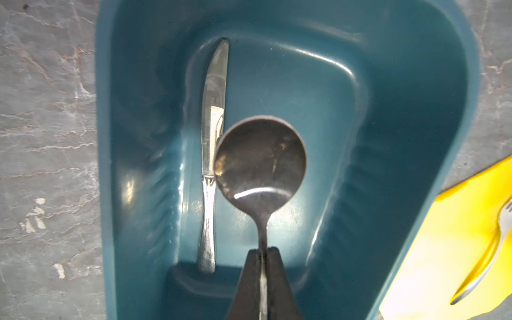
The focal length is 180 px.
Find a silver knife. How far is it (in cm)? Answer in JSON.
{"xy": [214, 94], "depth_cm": 13.2}
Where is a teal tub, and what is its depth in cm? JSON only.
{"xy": [365, 71], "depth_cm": 13.1}
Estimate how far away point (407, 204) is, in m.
0.106
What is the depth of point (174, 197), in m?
0.148
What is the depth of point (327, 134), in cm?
14.9
